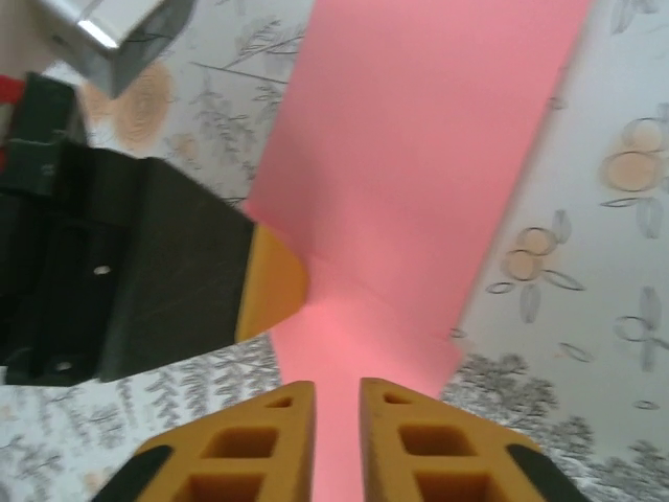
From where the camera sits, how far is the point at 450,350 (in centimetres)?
13.0

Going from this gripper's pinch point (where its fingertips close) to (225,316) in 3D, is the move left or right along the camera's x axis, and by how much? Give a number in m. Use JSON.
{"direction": "left", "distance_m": 0.032}

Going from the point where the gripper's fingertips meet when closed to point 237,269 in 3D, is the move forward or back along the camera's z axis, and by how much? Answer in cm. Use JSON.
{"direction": "forward", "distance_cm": 2.6}

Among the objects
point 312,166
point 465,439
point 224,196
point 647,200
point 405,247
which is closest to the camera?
point 465,439

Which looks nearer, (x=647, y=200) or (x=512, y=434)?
(x=512, y=434)

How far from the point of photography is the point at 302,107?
0.16 m

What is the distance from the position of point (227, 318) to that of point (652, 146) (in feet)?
0.41

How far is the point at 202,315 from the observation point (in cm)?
11.4

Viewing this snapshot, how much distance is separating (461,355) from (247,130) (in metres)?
0.12

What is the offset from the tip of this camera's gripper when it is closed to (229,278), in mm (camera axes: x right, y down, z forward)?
(-31, -26, 25)

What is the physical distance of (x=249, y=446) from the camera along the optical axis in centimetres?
7.4

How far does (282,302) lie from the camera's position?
5.44 inches

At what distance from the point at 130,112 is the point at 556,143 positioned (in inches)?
8.02

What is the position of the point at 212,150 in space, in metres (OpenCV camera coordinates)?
(-0.055, -0.045, 0.185)

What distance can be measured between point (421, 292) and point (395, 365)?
0.03 metres

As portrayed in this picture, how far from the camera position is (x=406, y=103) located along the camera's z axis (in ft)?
0.46

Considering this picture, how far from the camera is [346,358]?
147mm

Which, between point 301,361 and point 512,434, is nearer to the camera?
point 512,434

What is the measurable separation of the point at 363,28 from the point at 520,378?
0.13 meters

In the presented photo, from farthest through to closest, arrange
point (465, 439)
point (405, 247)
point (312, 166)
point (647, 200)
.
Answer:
1. point (312, 166)
2. point (405, 247)
3. point (647, 200)
4. point (465, 439)

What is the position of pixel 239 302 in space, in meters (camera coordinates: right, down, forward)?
(-0.028, 0.015, 0.120)

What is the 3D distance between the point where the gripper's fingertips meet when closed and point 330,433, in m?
0.06

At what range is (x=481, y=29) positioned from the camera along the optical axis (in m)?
0.13

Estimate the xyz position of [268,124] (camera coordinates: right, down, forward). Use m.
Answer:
(-0.028, -0.052, 0.170)

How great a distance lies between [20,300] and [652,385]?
158mm

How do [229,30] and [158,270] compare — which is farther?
[229,30]

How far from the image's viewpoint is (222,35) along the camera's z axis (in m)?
0.19
